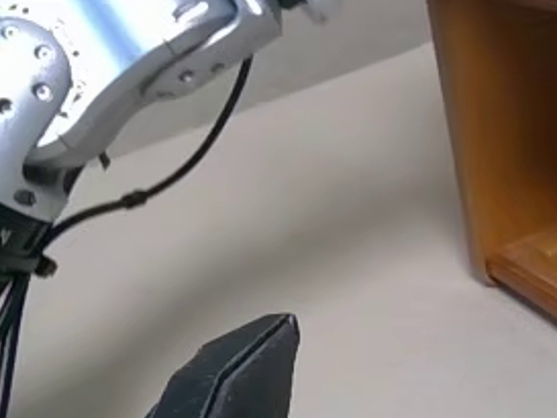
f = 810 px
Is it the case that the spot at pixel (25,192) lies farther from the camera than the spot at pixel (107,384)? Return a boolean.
false

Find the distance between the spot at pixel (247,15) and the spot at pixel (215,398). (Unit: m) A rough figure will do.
0.20 meters

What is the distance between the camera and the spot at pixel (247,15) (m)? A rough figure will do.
0.26 meters

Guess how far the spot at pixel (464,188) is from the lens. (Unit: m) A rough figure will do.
0.39 meters

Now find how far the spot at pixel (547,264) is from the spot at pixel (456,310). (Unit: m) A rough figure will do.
0.05 meters

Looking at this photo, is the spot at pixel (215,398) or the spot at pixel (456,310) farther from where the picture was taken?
the spot at pixel (456,310)

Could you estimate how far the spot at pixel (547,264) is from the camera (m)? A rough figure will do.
0.38 meters

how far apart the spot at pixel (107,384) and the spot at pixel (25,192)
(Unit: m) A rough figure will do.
0.15 meters

